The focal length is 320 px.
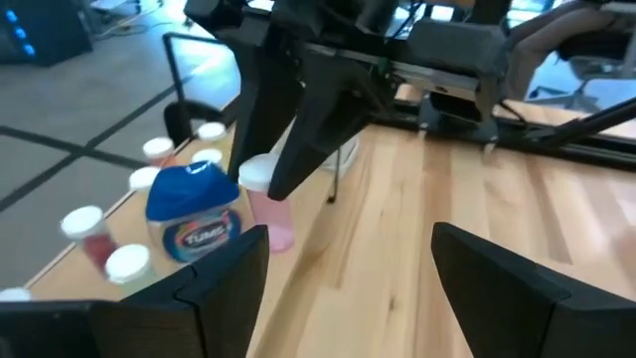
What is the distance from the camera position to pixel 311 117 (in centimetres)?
15.7

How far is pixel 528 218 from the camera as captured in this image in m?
0.407

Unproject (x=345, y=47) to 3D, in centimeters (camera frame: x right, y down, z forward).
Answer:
(1.2, -6.5, 15.5)

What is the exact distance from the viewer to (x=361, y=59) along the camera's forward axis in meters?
0.149

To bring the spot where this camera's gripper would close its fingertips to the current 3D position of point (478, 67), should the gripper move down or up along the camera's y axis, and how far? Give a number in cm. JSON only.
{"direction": "up", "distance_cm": 5.9}

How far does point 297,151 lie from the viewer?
16.1cm

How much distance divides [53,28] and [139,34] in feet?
2.582

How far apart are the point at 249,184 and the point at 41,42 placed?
344.5 cm

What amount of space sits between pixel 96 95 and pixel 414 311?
275.6 cm

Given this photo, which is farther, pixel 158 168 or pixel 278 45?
pixel 158 168

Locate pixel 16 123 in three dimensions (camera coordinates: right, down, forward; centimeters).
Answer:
(-192.4, -36.9, 201.4)

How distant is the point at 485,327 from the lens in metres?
0.078

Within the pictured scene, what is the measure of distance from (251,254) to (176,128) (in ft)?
1.521

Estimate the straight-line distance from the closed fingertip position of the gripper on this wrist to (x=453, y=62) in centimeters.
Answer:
7.3

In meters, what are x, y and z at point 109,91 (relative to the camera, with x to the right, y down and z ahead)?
(-1.569, -0.670, 2.370)

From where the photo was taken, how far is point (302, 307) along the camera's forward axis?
12.13 inches

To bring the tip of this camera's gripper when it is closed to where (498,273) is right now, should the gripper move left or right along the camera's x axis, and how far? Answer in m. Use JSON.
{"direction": "right", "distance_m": 0.030}

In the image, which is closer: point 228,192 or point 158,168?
point 228,192

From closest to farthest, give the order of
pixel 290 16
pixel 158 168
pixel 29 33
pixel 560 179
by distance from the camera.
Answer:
1. pixel 290 16
2. pixel 158 168
3. pixel 560 179
4. pixel 29 33

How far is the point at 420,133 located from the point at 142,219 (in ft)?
1.372

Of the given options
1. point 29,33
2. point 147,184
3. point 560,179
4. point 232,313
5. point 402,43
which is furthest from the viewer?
point 29,33

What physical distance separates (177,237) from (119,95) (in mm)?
2590

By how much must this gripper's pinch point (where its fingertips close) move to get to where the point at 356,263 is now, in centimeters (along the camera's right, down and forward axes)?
(2.8, 6.8, 23.9)

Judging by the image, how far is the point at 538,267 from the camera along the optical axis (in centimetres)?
7.2

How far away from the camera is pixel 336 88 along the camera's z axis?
5.77 inches

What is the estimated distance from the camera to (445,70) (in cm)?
12.2

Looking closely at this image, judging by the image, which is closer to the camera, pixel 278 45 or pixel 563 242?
pixel 278 45
